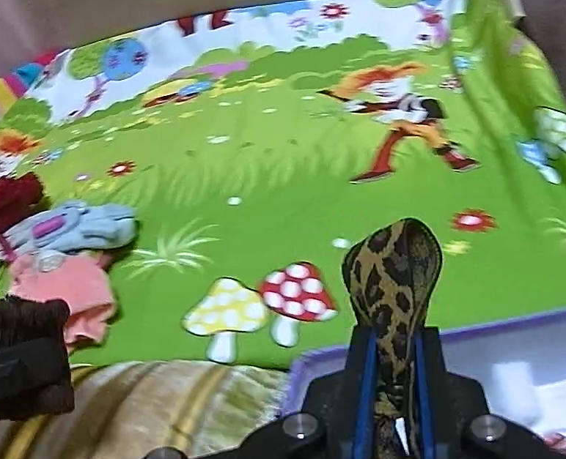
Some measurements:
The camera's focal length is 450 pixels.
The leopard strip at (394, 277) is how far from the camera in cm?
Maybe 13 centimetres.
The spot at pixel (534, 362) is how far from the camera in cm?
Maybe 29 centimetres.
The spot at pixel (149, 386) is how far from the camera in cm?
Maybe 24 centimetres.
The spot at pixel (312, 445) is how far from the camera in cm?
Maybe 7 centimetres.
The spot at pixel (164, 219) is how far from the camera in cm?
Maybe 43 centimetres.
The spot at pixel (115, 386) is how far from the camera in cm?
Maybe 24 centimetres.
